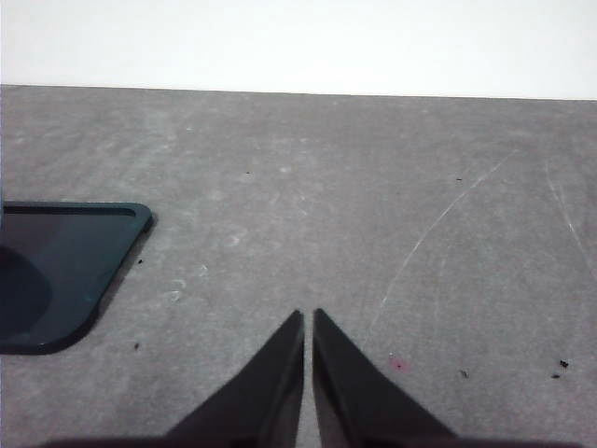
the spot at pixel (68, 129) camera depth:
54 centimetres
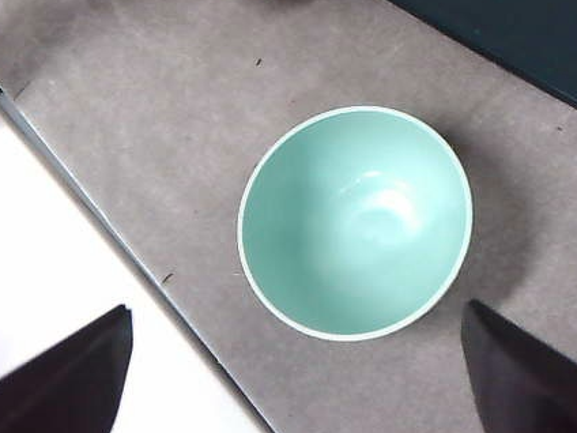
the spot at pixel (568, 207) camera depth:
32 centimetres
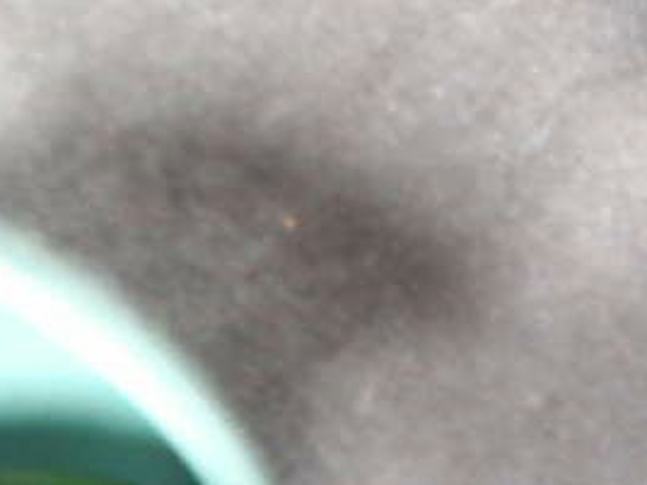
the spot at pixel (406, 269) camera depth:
15 centimetres
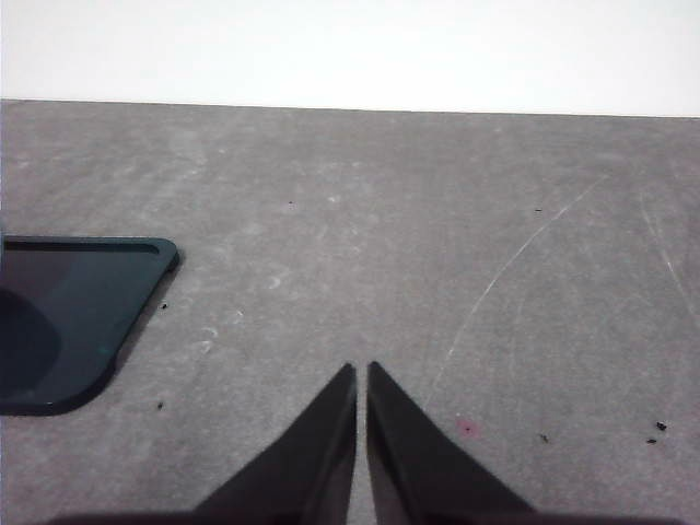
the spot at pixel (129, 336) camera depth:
30 centimetres
